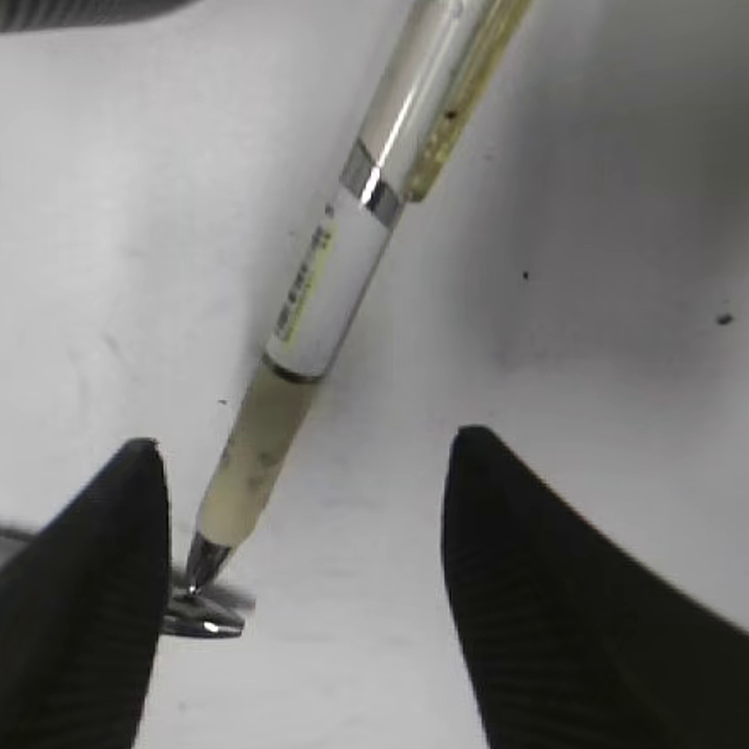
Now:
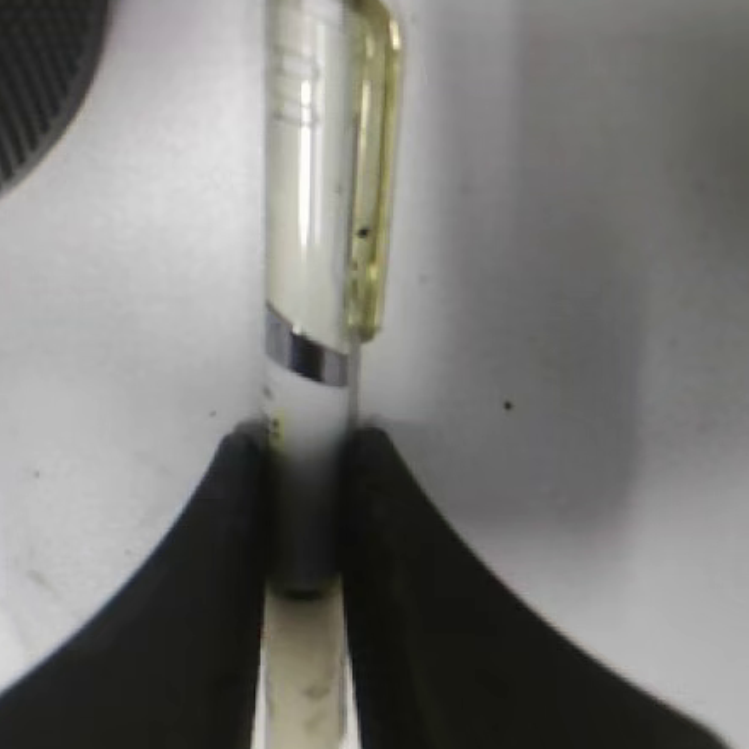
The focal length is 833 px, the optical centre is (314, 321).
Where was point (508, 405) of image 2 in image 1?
[525, 275]
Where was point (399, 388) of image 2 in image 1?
[444, 243]
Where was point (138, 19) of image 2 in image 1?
out of view
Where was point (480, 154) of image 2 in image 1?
[556, 63]
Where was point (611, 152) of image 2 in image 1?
[655, 85]
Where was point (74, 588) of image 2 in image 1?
[141, 355]
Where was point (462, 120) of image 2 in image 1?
[549, 32]
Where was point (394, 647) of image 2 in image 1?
on the gripper
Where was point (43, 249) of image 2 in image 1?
[194, 63]
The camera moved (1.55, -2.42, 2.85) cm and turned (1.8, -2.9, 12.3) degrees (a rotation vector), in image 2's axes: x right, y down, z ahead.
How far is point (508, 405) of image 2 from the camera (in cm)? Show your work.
Same point in image 1: (525, 275)
Lens distortion: small
Corrected for the turn = (525, 275) rotated by (-1.8, 2.9, -12.3) degrees = (558, 252)
Disparity in y = 252 − 405 = -153 px
Pixels from centre = 252 − 321 = -69 px
Depth = (focal length × move down − pixels from centre × move ahead) / disparity = (833 × (-2.42) − (-69) × 2.85) / (-153) = (-2015.86 − (-196.65)) / (-153) = -1819.21 / (-153) = 11.9 cm
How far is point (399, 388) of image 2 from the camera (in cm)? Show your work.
Same point in image 1: (444, 243)
Lens distortion: small
Corrected for the turn = (444, 243) rotated by (-1.8, 2.9, -12.3) degrees = (470, 238)
Disparity in y = 238 − 388 = -150 px
Pixels from centre = 238 − 321 = -83 px
Depth = (focal length × move down − pixels from centre × move ahead) / disparity = (833 × (-2.42) − (-83) × 2.85) / (-150) = (-2015.86 − (-236.55)) / (-150) = -1779.31 / (-150) = 11.9 cm
